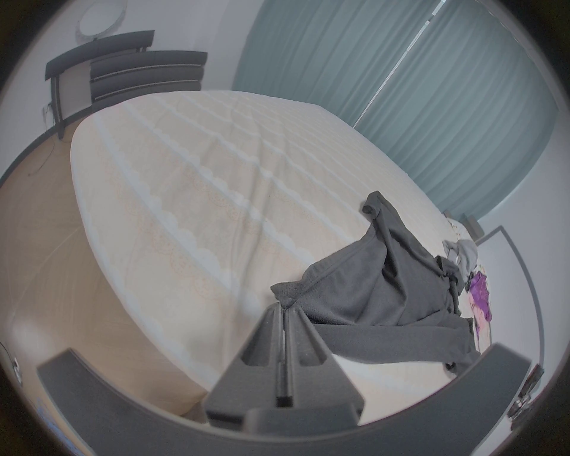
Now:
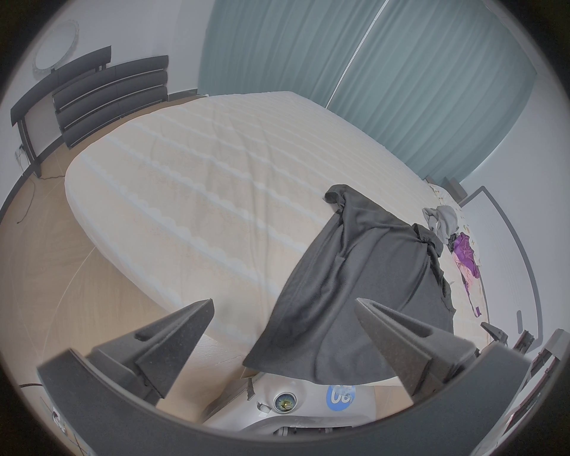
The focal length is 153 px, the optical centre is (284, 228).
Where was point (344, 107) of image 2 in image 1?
[371, 129]
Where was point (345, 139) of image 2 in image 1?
[369, 156]
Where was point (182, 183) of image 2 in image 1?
[177, 152]
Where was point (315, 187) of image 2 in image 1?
[332, 190]
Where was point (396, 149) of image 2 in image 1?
[418, 178]
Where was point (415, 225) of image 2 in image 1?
[438, 257]
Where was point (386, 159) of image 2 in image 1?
[408, 185]
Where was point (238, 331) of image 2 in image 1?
[185, 353]
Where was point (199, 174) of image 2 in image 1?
[199, 148]
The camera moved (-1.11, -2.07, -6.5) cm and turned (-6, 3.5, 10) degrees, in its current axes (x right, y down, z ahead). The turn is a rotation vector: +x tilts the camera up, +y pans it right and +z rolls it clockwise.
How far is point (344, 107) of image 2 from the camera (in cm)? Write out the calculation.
Match in image 1: (371, 129)
Lens distortion: too large to triangulate
Estimated depth ≈ 116.3 cm
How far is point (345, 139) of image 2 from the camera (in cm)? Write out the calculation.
Match in image 1: (369, 156)
Lens distortion: too large to triangulate
Estimated depth ≈ 65.5 cm
